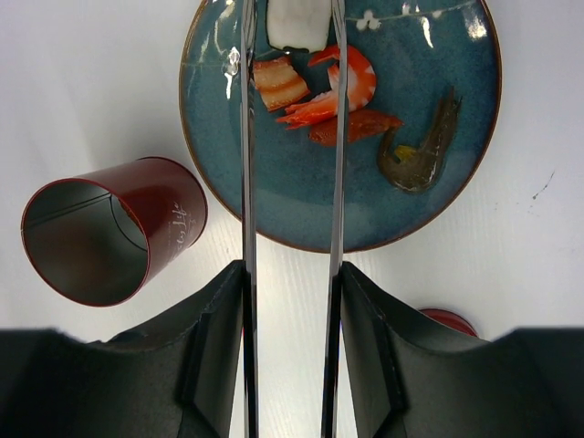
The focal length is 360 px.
Prompt: Where does the orange shrimp sit, left or right, with respect to the gripper? Answer in a sentence.
Response: The lateral correction needed for the orange shrimp is to the right.

Prompt: Which direction and how far sideways to align the fingertips with the blue plate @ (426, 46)? Answer in a sentence.
Response: The side-to-side move that centers the gripper on the blue plate is 9.0 cm to the right.

Prompt: How deep is the blue plate relative to the fingertips, in the gripper's pointing direction? Answer in a sentence.
Response: The fingertips would come level with the blue plate after a forward move of 16.0 cm.

Prompt: The orange shrimp is how far from the camera? Answer in a sentence.
Response: The estimated depth of the orange shrimp from the camera is 24.9 cm.

